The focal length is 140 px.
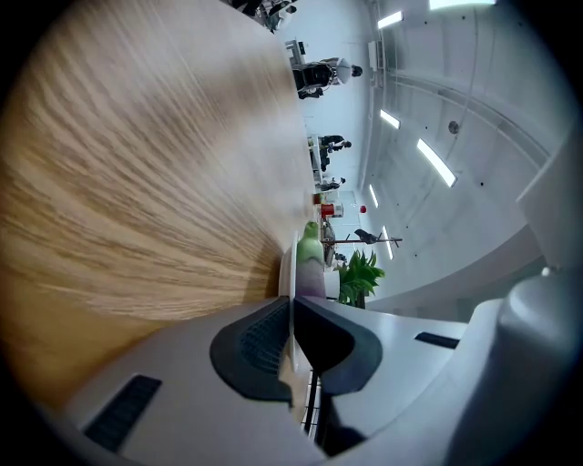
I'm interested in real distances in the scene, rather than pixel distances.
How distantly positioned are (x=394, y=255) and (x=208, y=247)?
5904 mm

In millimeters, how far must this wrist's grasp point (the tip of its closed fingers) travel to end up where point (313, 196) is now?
580

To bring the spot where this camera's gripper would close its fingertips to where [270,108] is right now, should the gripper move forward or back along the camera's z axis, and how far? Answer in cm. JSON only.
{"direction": "forward", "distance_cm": 2.5}

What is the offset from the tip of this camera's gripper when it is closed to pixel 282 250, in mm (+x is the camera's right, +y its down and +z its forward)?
(-18, -28, 63)

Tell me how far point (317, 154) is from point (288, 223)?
3576 mm

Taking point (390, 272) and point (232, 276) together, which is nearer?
point (232, 276)

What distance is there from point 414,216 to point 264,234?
4734 mm

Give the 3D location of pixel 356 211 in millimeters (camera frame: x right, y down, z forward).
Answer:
(2738, -818, 5374)

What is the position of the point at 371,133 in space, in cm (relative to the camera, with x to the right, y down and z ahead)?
(281.0, -343.4, 380.4)

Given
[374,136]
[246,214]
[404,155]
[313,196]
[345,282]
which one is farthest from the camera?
[374,136]

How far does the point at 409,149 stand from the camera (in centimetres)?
281.9

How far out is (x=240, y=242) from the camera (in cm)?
9.2

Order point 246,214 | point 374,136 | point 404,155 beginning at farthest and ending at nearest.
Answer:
point 374,136 → point 404,155 → point 246,214

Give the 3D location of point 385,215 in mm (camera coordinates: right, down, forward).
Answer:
(4016, -676, 5129)

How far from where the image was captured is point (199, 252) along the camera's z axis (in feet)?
0.189

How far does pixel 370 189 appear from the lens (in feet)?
17.608

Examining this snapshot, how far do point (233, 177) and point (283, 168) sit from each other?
126 millimetres

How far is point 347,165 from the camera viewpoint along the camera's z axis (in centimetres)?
523.8

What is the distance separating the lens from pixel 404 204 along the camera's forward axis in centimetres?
360.6

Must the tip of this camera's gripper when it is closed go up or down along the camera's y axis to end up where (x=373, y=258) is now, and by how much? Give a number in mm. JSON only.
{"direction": "down", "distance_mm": 47}

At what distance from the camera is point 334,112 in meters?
3.710

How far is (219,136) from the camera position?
6.7 centimetres

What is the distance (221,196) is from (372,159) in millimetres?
6112

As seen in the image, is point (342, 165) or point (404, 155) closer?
point (404, 155)

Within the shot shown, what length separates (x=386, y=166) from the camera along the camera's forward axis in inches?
171.47

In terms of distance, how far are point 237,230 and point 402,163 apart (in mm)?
5253

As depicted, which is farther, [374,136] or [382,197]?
[382,197]
